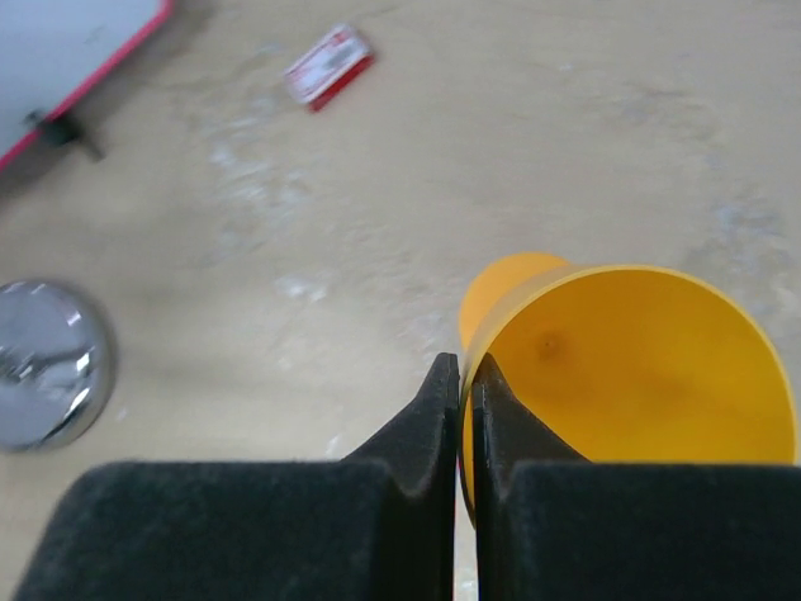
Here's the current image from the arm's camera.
1. Before I do anything, I need to know how wide the small red box is. (Unit: centimetres)
4.1 centimeters
2. The small red box length (centimetres)?
7.3 centimeters
3. Camera distance of the small red box (centimetres)?
45.2 centimeters
